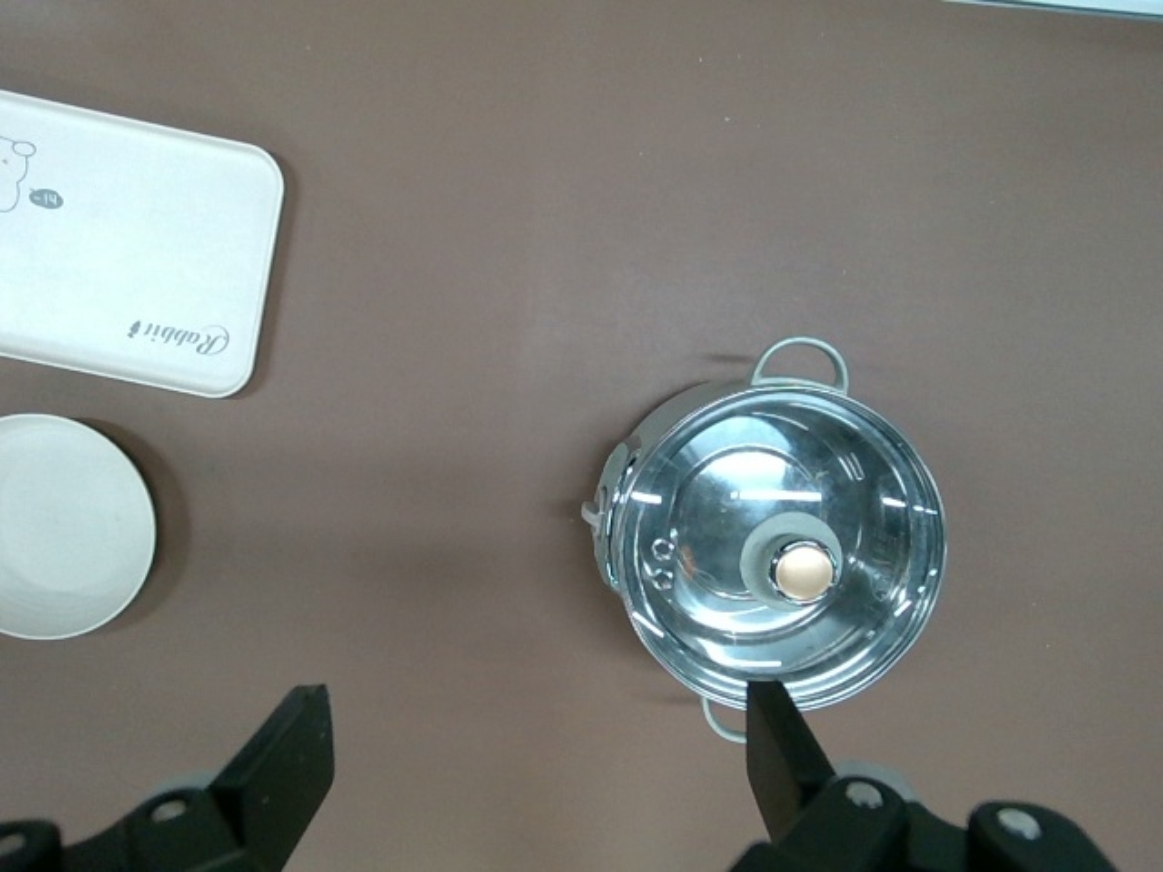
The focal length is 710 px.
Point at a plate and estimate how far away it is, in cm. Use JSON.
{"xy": [79, 527], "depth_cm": 61.8}
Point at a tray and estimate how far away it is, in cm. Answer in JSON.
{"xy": [139, 226], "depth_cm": 60.3}
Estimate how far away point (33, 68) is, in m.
0.592
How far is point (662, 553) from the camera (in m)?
0.496
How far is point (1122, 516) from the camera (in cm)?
64.9
